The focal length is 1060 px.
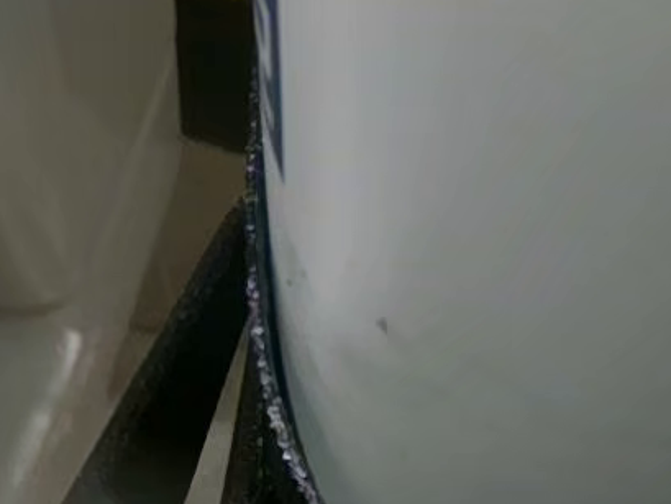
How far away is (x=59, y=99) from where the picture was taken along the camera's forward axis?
31.3 centimetres

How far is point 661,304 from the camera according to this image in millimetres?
50

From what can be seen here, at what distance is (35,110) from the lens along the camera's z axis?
11.62 inches

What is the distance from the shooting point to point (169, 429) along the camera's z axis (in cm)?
8.7

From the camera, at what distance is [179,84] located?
0.506 m

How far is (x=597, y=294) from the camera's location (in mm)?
50

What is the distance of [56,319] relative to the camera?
1.161 feet

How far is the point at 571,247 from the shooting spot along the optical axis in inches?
1.92
